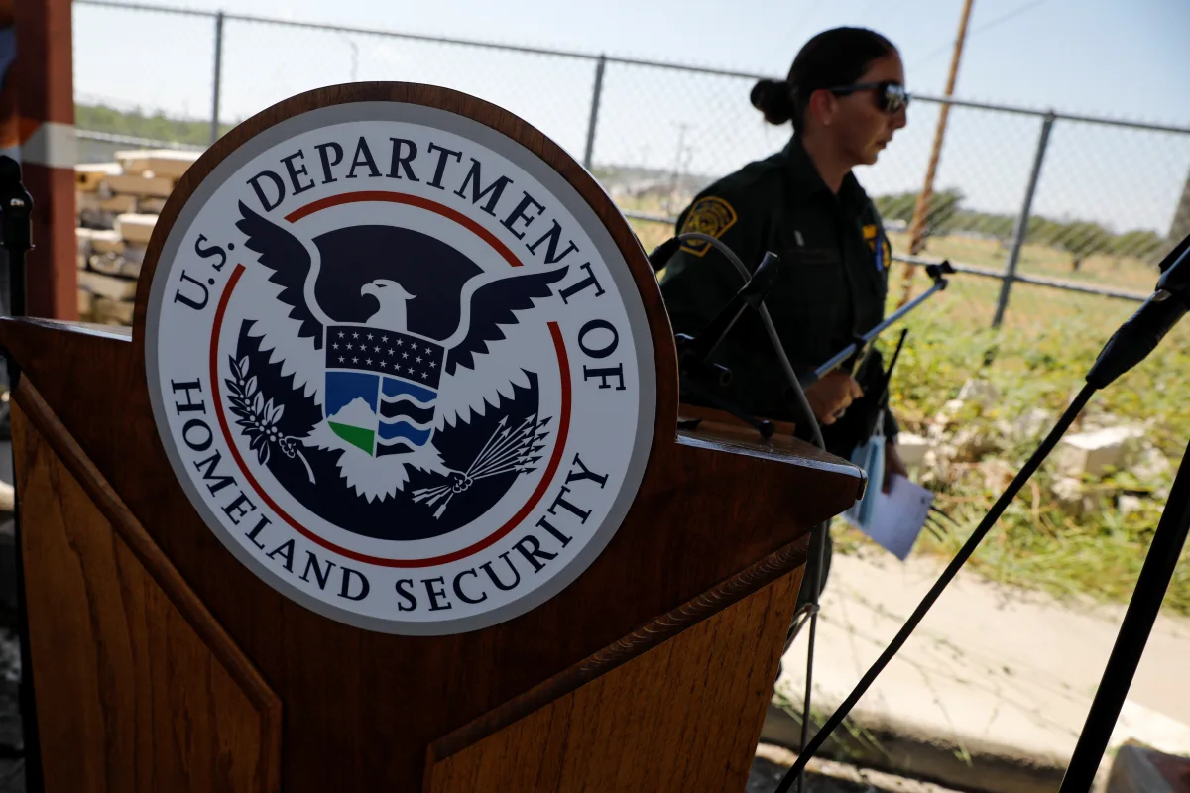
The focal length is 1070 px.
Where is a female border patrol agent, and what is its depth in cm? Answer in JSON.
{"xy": [804, 237], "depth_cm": 171.6}
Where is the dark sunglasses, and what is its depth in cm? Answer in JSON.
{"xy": [882, 93], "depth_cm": 169.9}
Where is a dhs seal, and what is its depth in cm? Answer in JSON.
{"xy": [399, 367], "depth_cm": 99.5}
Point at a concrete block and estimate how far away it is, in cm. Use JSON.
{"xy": [157, 162], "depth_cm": 421.6}
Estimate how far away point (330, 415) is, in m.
1.014
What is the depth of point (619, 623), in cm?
101.3
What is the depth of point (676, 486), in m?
0.985
